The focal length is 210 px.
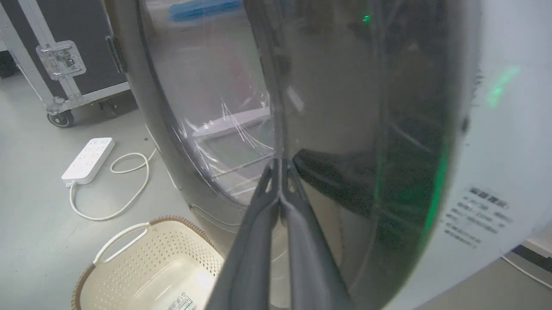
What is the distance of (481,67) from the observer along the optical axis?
0.332 ft

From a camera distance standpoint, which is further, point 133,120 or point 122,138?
point 133,120

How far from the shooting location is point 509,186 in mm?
113

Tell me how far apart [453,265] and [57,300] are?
30.01 inches

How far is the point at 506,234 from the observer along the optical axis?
12.4cm

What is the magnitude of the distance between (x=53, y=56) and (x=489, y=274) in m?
1.58

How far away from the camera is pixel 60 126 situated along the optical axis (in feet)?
3.11

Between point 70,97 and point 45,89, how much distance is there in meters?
0.08

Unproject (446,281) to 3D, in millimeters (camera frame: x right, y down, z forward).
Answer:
(143, 107, 168)

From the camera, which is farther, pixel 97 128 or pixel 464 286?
pixel 97 128

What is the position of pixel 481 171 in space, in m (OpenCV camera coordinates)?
(0.122, 0.011, 0.120)

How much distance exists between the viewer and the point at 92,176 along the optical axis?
74.0 cm

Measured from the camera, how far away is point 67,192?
68.9cm

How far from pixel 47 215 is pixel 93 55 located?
62.4 cm

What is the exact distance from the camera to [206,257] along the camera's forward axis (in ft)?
1.60

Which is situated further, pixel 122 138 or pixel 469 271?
pixel 122 138

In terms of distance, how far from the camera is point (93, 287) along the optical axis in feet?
1.26

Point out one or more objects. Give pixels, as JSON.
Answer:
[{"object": "door", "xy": [336, 107]}]
